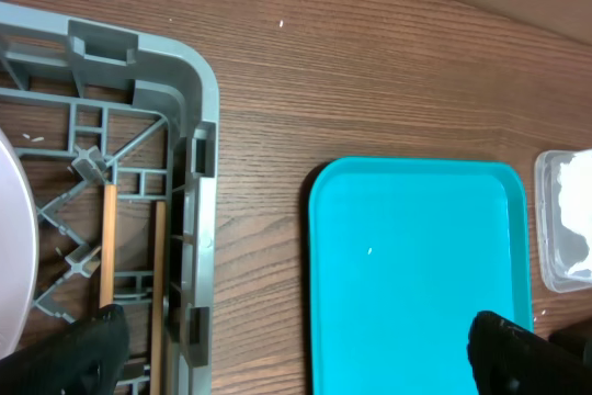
how much further forward from the fingertips to the grey rack seen at x=110, y=56
Options: 5 cm | 13 cm | 3 cm | 8 cm

13 cm

If the end effector should aim straight at the grey rack seen at x=110, y=56, what in-plane move is needed?
Options: left by 10 cm, up by 6 cm | right by 10 cm, up by 6 cm | left by 10 cm, down by 6 cm | right by 10 cm, down by 6 cm

left by 10 cm, up by 6 cm

